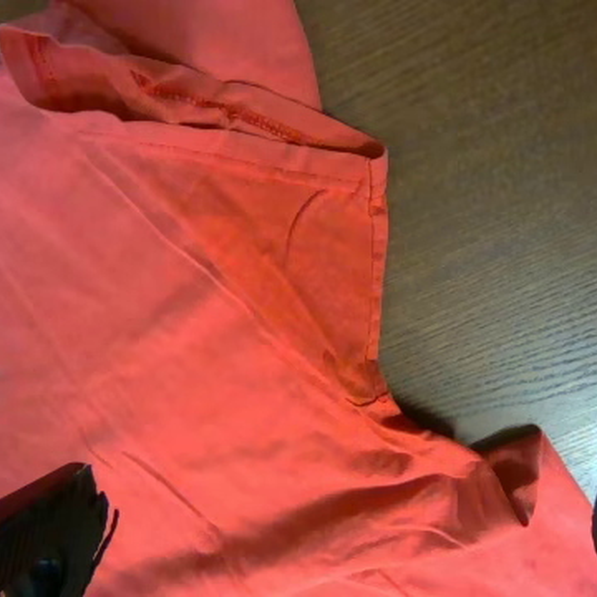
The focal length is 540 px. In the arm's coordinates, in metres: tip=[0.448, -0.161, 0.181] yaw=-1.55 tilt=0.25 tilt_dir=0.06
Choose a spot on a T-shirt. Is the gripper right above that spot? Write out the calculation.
T-shirt: at (106, 216)
Spot straight below the gripper: (352, 300)
Offset right in the image ≈ -0.126 m
Offset up in the image ≈ 0.043 m
Image right, in the arm's axes = (cos(yaw), sin(yaw)) = (cos(-1.55), sin(-1.55)) = (0.021, -1.000)
Image up, in the arm's axes = (-sin(yaw), cos(yaw)) = (1.000, 0.021)
Move = offset right * image right + offset up * image up = -0.126 * (0.021, -1.000) + 0.043 * (1.000, 0.021) = (0.040, 0.127) m
New position = tip + move = (0.448, -0.161) + (0.040, 0.127) = (0.488, -0.034) m
Distance to move = sqrt(0.040^2 + 0.127^2) = 0.133 m
Lined up (within 0.02 m)? 0.133 >= 0.02, so no
